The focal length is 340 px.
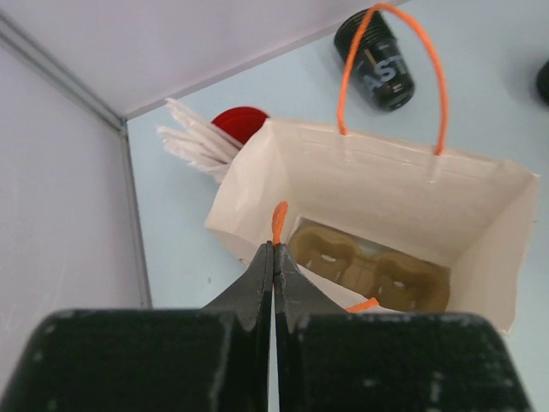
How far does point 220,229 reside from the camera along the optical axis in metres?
0.312

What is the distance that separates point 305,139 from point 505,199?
0.172m

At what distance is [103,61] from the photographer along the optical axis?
23.26 inches

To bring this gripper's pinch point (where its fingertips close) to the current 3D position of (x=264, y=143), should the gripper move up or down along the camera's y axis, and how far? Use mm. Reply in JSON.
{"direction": "up", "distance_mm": 81}

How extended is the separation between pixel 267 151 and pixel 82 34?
0.432 meters

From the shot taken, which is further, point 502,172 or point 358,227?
point 358,227

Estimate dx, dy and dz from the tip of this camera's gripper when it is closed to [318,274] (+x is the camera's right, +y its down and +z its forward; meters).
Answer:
(0.059, 0.073, 0.313)

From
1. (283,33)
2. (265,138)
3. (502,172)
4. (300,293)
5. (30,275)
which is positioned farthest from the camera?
(283,33)

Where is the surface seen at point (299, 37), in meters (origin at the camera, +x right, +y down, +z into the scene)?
(0.045, -0.343, 0.667)

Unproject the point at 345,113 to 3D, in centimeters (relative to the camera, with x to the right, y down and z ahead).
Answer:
(11.7, -16.3, 57.7)

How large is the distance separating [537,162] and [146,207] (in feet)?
2.071

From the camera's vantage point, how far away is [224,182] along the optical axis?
0.307 metres

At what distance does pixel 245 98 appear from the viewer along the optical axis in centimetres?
63.7

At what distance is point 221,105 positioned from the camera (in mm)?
645

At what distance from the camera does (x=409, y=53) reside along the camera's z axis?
58.6 cm

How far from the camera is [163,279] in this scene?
1.830ft

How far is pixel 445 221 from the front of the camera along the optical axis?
1.071 ft

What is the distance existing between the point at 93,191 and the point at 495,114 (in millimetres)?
671

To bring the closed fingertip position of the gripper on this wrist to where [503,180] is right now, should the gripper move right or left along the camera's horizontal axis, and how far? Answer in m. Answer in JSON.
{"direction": "right", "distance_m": 0.172}

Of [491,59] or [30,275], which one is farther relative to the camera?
[491,59]

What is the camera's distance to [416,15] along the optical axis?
609 millimetres

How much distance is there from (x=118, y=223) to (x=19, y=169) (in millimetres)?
197

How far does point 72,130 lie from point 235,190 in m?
0.429

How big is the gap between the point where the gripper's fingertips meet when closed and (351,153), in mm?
187

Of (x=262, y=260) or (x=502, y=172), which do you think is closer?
(x=262, y=260)

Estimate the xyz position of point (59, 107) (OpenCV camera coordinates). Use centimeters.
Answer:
(-37.2, -17.2, 56.7)

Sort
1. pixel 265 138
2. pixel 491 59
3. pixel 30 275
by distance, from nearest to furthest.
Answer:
pixel 265 138
pixel 30 275
pixel 491 59
